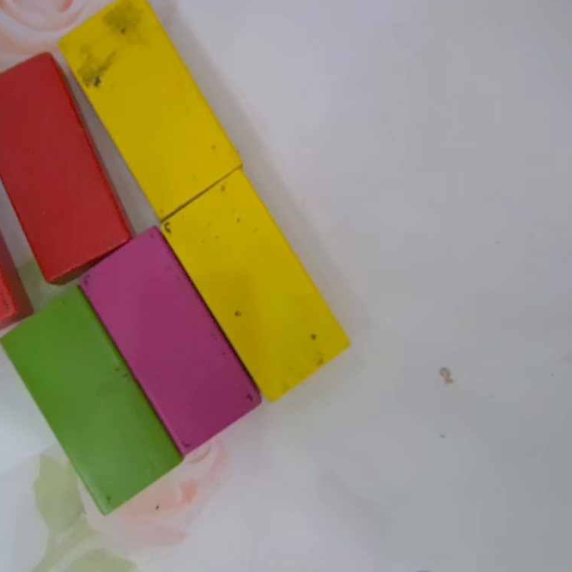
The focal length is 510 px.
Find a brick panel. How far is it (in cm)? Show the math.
Pixel: (120, 257)
Opposite edges: (115, 252), (224, 429)
Size in the image = √((224 - 115)² + (429 - 252)²) = 208 px
Actual size ≈ 5.9 cm
Distance from the camera = focal length × actual size / size in the image = 510 × 5.9 / 208 = 14.5 cm
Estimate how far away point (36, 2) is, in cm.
17.0
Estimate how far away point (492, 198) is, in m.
0.165
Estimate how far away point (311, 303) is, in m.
0.152
